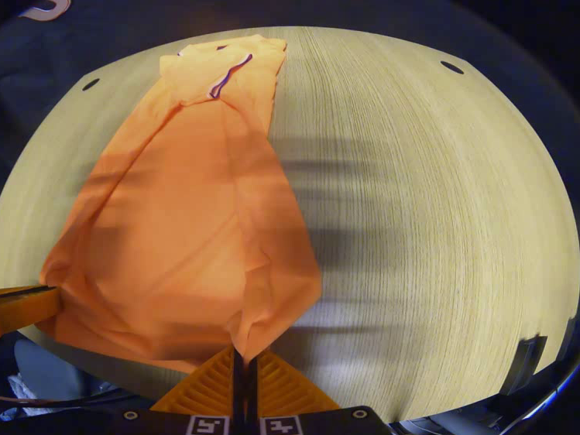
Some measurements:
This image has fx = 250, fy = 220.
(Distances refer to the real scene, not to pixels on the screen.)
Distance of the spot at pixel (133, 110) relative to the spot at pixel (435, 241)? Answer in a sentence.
The spot at pixel (133, 110) lies at a distance from the spot at pixel (435, 241) of about 40.0 centimeters.
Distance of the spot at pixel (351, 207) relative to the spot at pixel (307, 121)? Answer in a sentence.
The spot at pixel (351, 207) lies at a distance from the spot at pixel (307, 121) of about 11.7 centimeters.
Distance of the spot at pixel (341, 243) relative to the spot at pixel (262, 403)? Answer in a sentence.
The spot at pixel (341, 243) lies at a distance from the spot at pixel (262, 403) of about 13.6 centimeters.
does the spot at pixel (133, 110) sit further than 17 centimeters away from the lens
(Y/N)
Y
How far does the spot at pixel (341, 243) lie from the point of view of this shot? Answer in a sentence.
The distance from the camera to the spot at pixel (341, 243) is 18.5 centimeters.
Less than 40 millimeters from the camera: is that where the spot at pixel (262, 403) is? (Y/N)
N
